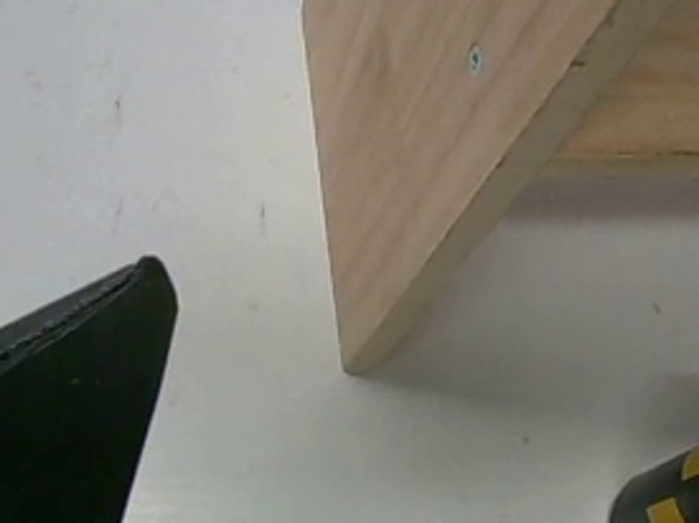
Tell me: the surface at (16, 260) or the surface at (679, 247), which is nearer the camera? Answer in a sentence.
The closer one is the surface at (16, 260).

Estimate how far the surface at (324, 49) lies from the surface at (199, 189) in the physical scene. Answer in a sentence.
It's about 89 mm.

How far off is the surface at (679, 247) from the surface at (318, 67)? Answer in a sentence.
I'd say 215 mm.

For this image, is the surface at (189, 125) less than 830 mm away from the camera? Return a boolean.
True

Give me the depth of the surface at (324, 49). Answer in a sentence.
It's 480 mm away.

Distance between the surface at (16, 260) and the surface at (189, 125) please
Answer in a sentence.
That's roughly 100 mm.

